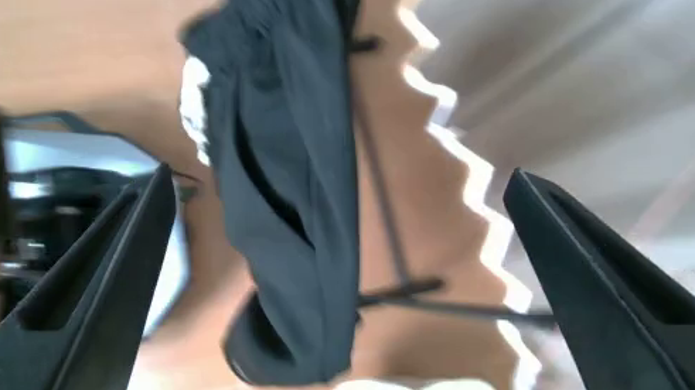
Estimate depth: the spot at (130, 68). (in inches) It's 48.5 in away.
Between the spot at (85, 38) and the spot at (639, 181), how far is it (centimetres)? Roughly 136.7 cm.
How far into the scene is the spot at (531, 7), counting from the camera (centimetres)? Roughly 102.3 cm from the viewpoint.
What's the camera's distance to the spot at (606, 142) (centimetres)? Maybe 92.7 cm.
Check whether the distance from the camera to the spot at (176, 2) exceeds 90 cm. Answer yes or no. Yes
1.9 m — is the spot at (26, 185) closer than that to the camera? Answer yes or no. Yes
